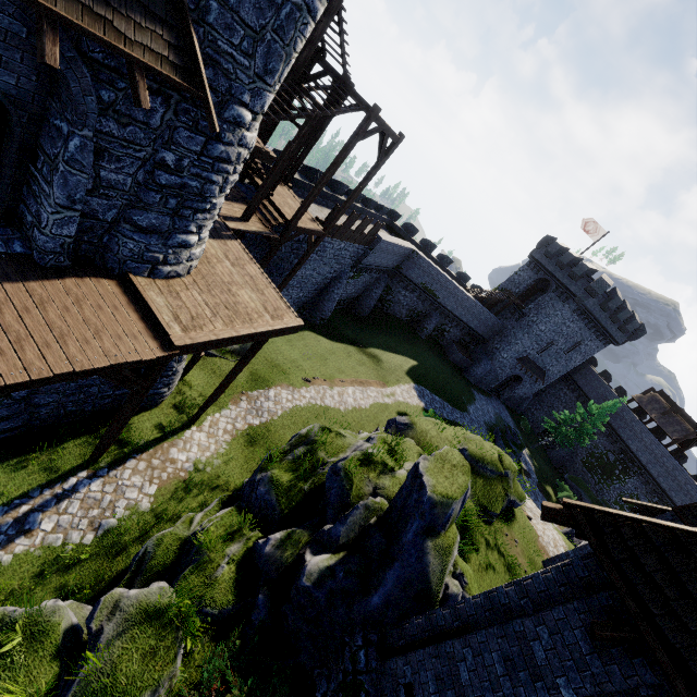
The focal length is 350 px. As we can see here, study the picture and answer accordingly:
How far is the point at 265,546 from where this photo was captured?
874 cm

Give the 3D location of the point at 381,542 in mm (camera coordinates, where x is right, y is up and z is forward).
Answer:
(827, -4837, 8672)

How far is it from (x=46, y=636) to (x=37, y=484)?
439 centimetres

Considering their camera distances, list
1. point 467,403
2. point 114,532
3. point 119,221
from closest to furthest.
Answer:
1. point 119,221
2. point 114,532
3. point 467,403

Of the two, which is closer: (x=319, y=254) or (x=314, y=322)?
(x=319, y=254)

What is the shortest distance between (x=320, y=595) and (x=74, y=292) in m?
8.46

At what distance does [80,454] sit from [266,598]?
7221 mm

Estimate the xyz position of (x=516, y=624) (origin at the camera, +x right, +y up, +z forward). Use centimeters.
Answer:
(282, -462, 583)

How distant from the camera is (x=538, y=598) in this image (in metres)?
5.92

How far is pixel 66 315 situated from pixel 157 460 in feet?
22.0

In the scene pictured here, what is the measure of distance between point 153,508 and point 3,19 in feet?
37.0

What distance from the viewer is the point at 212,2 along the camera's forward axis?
5.75 meters

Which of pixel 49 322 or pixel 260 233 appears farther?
pixel 260 233

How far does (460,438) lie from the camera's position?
17.4 metres

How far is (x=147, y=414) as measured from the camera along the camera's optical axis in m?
12.8

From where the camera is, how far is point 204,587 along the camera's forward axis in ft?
26.2

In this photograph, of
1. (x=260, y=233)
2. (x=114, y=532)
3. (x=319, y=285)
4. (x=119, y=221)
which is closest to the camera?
(x=119, y=221)

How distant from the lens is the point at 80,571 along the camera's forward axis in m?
8.95

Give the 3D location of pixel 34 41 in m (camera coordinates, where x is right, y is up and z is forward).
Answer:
(-4.91, 4.79, 5.44)

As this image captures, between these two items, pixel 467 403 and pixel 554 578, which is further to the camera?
pixel 467 403

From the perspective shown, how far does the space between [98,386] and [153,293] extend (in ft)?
14.1

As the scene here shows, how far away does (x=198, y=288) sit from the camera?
9906 millimetres

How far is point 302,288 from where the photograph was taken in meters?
25.9
